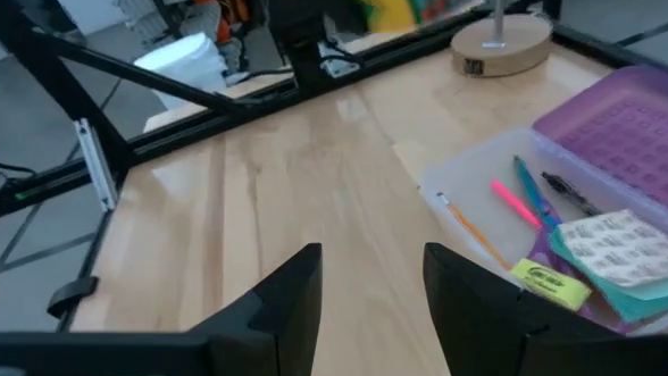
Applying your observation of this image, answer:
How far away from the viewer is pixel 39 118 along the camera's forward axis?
3.294 metres

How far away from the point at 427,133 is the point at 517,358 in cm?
43.9

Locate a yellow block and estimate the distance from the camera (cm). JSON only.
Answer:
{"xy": [551, 285], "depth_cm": 26.0}

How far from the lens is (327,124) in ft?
1.850

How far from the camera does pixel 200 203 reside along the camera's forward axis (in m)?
0.505

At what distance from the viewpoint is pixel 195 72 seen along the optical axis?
1.965 m

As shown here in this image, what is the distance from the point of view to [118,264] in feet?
1.511

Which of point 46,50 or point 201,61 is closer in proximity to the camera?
point 46,50

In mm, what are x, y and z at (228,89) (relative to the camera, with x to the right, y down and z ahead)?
(-213, -200, 749)

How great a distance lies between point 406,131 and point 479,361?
442mm

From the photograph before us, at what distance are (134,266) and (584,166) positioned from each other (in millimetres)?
499

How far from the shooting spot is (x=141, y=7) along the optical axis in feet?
7.287

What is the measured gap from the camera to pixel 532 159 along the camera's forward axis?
38.2 cm

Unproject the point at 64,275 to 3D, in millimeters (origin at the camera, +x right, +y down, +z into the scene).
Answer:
(-1358, 440, 1835)

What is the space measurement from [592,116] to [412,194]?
0.212 m

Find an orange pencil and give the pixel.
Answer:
(469,228)

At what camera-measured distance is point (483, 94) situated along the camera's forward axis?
0.505 metres

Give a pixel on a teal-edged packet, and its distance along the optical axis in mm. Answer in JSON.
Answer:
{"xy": [623, 252], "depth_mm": 261}

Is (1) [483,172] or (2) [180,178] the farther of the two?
(2) [180,178]

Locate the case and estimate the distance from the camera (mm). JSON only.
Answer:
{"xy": [460, 203], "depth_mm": 374}

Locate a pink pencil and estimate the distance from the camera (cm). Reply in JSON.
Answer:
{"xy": [515, 201], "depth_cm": 34.8}

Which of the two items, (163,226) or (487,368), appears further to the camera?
(163,226)
